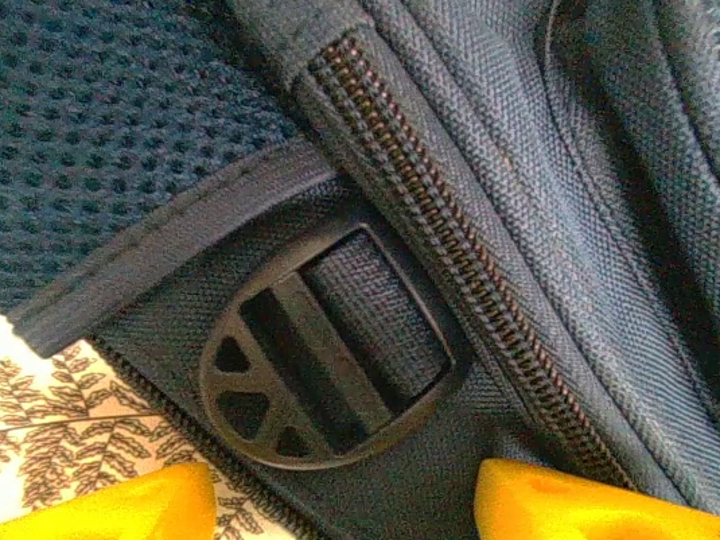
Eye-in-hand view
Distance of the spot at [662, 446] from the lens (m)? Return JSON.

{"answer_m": 0.081}

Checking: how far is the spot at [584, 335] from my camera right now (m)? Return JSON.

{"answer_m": 0.076}

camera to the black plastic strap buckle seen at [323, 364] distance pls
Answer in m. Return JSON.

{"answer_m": 0.079}

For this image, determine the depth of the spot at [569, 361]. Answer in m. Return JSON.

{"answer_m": 0.076}

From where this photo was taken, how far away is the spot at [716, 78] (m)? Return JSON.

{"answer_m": 0.073}

